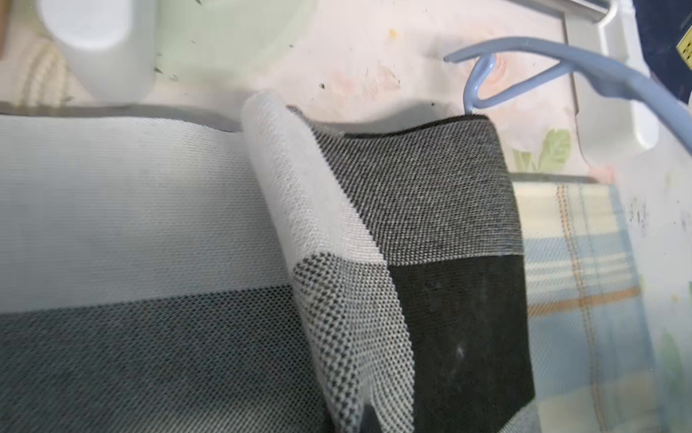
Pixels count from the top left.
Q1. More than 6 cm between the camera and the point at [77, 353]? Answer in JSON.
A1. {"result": true}

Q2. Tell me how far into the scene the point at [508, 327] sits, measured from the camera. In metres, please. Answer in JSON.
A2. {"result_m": 0.189}

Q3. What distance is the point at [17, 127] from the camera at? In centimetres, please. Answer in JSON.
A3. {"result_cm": 13.9}

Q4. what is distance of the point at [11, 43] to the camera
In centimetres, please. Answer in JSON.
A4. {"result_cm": 15.8}

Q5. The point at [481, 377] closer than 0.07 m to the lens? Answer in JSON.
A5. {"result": false}

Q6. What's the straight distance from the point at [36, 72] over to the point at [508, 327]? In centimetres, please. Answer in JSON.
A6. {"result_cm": 27.1}

